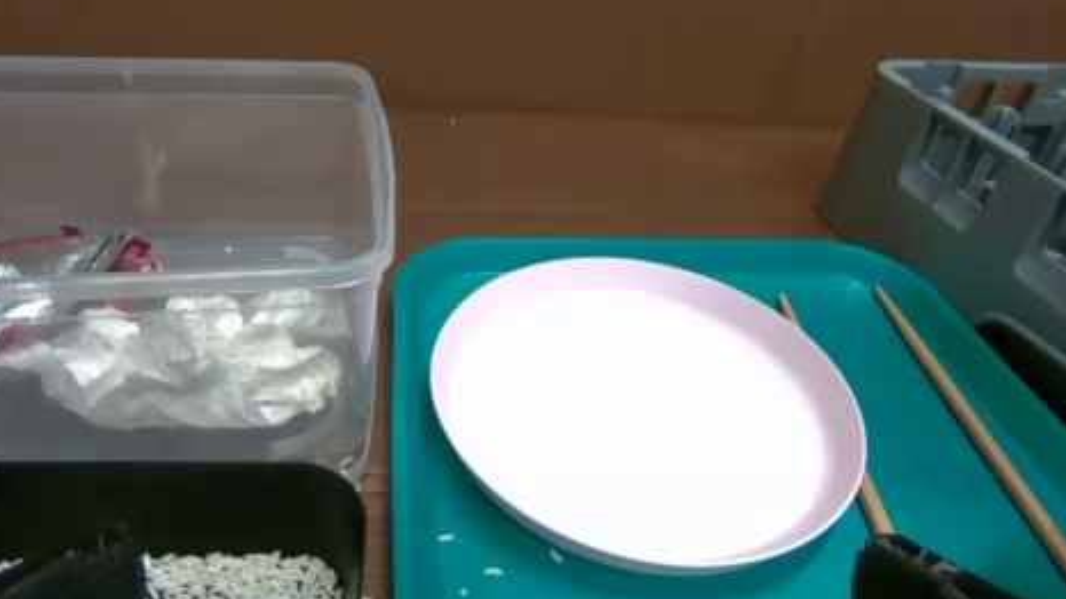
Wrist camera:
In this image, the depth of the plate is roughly 33.3 centimeters.
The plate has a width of 18.1 centimeters.
